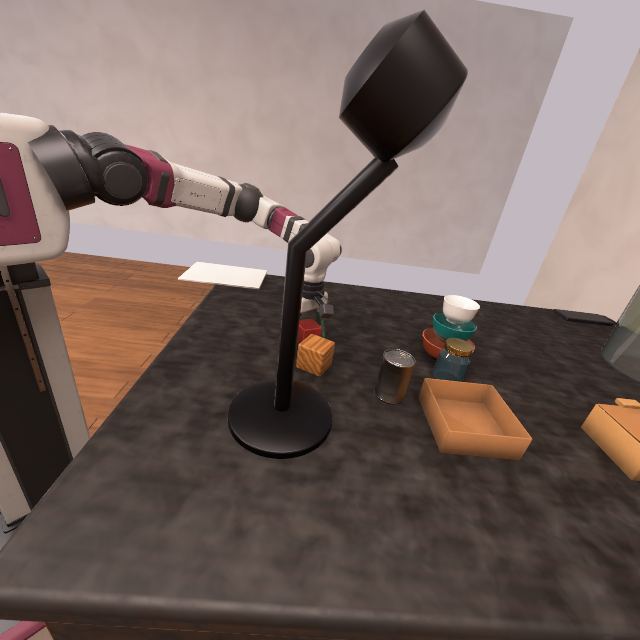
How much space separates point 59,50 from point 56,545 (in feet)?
16.06

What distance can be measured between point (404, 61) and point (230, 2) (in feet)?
13.74

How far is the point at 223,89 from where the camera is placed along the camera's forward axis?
3.51 metres

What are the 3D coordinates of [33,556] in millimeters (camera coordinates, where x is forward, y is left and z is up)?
(343, 302, -249)

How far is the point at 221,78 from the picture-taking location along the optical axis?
346.2cm

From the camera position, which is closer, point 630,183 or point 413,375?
point 413,375

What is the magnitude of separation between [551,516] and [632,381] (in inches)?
24.21

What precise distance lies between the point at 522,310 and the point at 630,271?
829mm

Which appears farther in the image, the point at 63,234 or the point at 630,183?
the point at 630,183

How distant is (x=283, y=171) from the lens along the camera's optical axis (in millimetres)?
3870

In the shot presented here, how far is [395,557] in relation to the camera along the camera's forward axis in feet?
1.27

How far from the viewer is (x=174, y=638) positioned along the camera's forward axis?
15.07 inches

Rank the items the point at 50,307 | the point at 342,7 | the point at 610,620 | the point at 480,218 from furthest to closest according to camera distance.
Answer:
the point at 480,218
the point at 342,7
the point at 50,307
the point at 610,620

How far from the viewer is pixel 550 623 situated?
0.35m

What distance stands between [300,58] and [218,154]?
132.5cm

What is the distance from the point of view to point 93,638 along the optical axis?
0.38 metres

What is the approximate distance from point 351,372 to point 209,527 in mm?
402

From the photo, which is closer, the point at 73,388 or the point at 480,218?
the point at 73,388

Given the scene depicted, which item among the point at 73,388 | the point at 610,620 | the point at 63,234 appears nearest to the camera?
the point at 610,620

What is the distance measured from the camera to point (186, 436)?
1.654ft

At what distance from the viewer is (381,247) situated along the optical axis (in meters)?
4.28

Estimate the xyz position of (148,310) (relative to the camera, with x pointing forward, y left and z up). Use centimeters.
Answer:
(238.6, 125.9, 7.0)

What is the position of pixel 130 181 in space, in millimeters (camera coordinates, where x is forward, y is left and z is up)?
(553, 323, 236)
